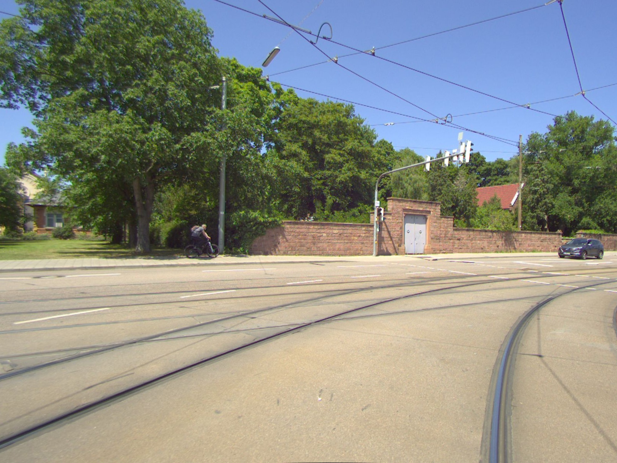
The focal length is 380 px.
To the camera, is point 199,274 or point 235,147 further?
point 235,147

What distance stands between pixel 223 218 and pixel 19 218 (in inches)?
1496

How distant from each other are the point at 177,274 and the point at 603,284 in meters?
14.5

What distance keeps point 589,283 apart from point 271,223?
15.5 m

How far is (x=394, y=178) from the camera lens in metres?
62.8

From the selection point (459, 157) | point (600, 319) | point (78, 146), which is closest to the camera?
point (600, 319)

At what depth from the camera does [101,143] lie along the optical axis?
16241 mm

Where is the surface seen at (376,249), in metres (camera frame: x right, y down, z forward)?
(4.72, 1.21, 26.14)

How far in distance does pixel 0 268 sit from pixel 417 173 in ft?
223

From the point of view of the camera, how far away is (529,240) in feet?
114

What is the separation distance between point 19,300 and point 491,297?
35.7 ft

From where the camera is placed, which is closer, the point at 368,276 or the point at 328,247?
the point at 368,276

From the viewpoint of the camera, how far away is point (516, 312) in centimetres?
742

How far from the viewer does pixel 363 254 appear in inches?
983

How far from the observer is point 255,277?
12.9 m

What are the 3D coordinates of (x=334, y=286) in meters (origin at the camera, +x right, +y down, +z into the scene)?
(0.78, 1.53, 11.04)

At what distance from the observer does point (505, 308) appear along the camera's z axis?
308 inches

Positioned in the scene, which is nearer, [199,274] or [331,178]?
[199,274]

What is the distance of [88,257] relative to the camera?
18418 millimetres

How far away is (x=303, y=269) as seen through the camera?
51.2 ft

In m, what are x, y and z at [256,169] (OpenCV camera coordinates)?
(-3.23, -3.68, 23.95)

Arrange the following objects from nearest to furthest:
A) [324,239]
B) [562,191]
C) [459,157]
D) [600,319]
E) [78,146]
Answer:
[600,319]
[78,146]
[459,157]
[324,239]
[562,191]

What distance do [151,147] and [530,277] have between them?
667 inches
